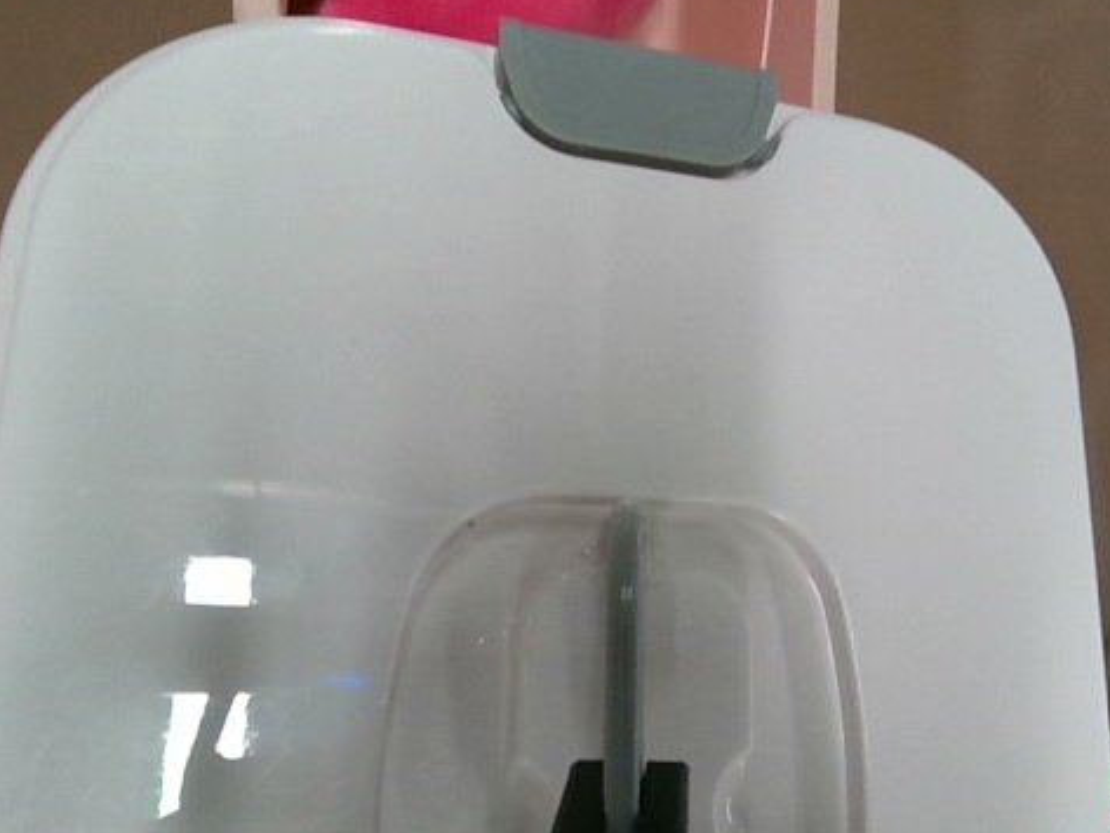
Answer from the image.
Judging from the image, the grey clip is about 64 mm long.
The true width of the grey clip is 26 mm.
